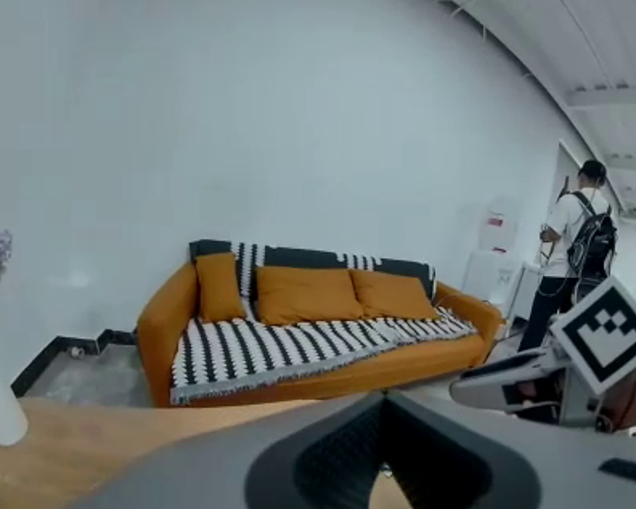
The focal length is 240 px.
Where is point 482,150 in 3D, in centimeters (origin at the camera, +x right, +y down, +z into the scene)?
(127.3, -89.5, 160.4)

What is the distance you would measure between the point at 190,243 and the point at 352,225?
908 mm

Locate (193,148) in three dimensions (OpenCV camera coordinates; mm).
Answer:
(-635, -529, 1178)

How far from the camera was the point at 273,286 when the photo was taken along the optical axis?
1155 mm

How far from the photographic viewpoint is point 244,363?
79.0cm

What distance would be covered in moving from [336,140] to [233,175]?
1.936 ft

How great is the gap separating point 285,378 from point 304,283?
504 millimetres

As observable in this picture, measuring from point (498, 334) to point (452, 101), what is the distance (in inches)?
67.59

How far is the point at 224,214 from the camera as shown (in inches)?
50.61

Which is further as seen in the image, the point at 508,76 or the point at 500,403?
the point at 508,76

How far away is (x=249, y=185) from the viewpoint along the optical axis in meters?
1.29

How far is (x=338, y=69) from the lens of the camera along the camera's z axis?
1.25 metres

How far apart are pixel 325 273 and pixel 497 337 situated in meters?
1.23

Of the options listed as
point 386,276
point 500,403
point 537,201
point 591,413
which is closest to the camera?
point 591,413

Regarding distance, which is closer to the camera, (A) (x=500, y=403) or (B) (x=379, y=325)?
(A) (x=500, y=403)

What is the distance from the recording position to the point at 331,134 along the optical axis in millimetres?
1335

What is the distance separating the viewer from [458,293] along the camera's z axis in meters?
1.41

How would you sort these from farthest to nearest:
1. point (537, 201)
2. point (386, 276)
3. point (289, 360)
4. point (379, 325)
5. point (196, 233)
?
point (537, 201) > point (386, 276) > point (196, 233) > point (379, 325) > point (289, 360)

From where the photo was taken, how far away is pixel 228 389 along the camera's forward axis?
745 mm

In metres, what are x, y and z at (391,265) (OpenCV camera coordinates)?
(0.476, 0.070, 1.542)

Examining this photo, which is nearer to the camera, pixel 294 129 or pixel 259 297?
pixel 259 297

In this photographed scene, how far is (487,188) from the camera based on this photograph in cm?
168.8

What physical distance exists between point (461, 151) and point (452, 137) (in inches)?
5.49
